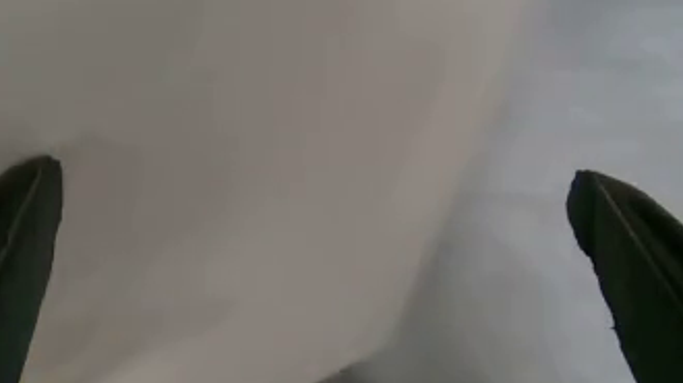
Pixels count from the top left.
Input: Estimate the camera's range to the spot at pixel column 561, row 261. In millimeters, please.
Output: 648 mm.
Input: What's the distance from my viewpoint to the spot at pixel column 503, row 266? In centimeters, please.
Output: 66.0 cm.
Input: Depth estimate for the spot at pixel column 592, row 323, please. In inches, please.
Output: 24.9 in.
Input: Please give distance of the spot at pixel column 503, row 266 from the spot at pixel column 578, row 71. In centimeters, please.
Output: 19.6 cm.
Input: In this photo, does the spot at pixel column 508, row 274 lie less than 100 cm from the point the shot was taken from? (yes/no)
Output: Yes.
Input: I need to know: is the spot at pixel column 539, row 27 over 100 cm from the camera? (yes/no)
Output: No.
